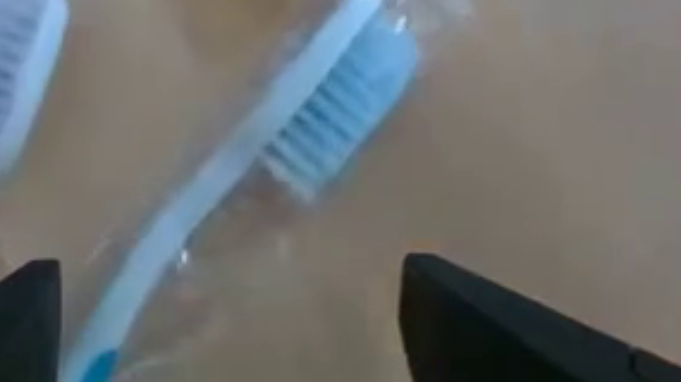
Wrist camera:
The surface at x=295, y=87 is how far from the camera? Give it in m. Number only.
0.114
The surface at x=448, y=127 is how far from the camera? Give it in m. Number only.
0.119
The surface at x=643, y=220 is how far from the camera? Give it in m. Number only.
0.119
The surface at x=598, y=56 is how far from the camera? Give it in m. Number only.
0.121
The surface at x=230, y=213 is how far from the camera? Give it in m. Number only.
0.116
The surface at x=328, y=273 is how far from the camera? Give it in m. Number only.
0.116
